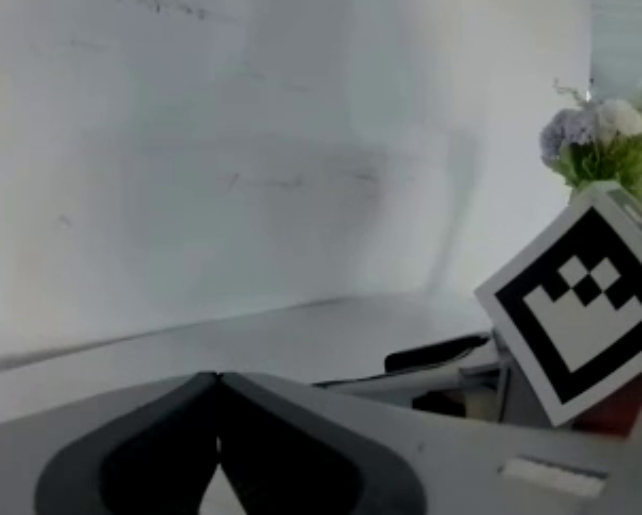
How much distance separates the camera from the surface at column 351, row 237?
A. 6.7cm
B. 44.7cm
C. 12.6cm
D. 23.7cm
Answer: B
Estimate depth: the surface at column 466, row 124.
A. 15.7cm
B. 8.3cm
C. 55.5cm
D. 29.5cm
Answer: C
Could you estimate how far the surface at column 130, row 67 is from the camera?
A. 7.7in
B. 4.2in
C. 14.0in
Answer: A
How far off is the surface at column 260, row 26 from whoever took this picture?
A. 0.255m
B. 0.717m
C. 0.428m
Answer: A
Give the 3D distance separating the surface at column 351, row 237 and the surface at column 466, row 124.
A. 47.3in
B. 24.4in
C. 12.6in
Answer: C
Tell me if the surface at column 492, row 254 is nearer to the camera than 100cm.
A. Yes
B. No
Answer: A
